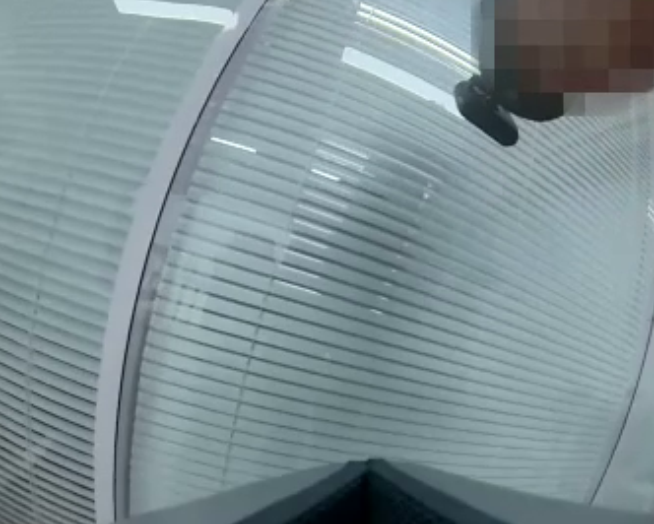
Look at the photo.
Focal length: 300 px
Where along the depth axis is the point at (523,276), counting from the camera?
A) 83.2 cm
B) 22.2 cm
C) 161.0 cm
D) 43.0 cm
D)
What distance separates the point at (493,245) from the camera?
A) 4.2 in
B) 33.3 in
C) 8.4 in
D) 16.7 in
D)
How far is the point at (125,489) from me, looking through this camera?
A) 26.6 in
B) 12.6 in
B)
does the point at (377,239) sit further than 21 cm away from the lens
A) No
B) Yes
B)
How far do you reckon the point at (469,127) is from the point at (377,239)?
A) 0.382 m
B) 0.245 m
B)
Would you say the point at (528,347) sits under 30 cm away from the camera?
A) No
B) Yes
A)
